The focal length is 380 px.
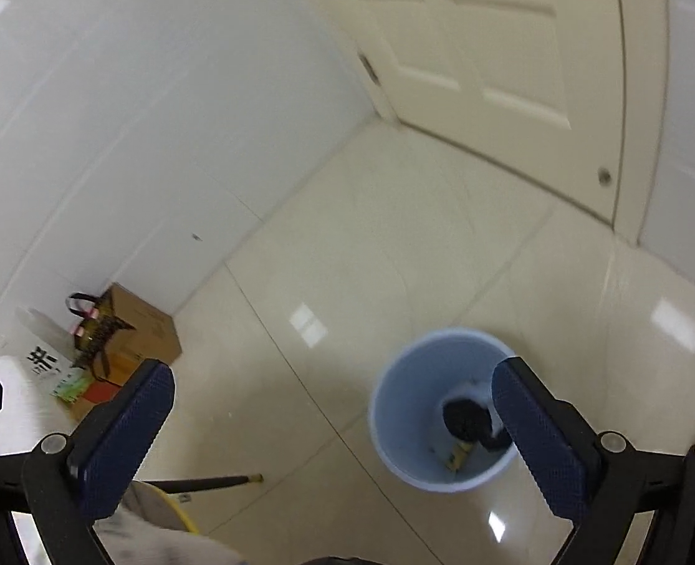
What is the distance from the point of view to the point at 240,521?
2.687 ft

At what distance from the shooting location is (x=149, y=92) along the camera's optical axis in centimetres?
85.2

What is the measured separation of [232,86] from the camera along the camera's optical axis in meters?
0.984

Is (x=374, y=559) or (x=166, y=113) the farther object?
(x=166, y=113)

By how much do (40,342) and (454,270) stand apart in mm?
1242

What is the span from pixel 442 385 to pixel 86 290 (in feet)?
3.591

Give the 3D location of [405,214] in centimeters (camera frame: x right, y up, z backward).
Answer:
(16.4, 19.0, -106.1)

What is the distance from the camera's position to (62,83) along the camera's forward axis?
2.258ft

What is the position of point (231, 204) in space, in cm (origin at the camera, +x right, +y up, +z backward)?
(-38.3, 25.4, -121.1)

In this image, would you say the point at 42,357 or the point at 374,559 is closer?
the point at 374,559

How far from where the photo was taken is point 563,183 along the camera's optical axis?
0.803 m

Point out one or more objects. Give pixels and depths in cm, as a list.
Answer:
- blue bin [439,427]: 70.0 cm
- floor [339,240]: 112.0 cm

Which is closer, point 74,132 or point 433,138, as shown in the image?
point 74,132

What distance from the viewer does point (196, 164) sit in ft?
3.474

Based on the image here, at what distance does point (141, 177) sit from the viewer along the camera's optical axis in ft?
3.203

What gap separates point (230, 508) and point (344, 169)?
1.100m

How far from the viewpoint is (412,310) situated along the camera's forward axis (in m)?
0.915

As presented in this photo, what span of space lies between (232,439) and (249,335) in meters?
0.311
